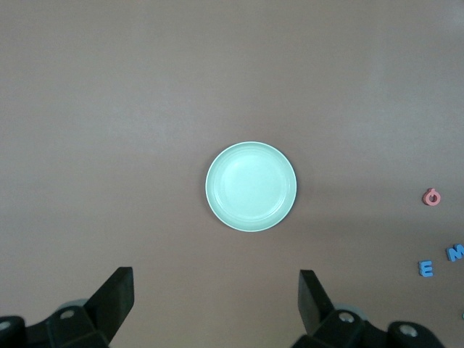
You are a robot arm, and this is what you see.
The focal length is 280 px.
distance from the blue letter @ <453, 253> to the green plate @ <250, 177>:
49.9 cm
width (the green plate):
20.1 cm
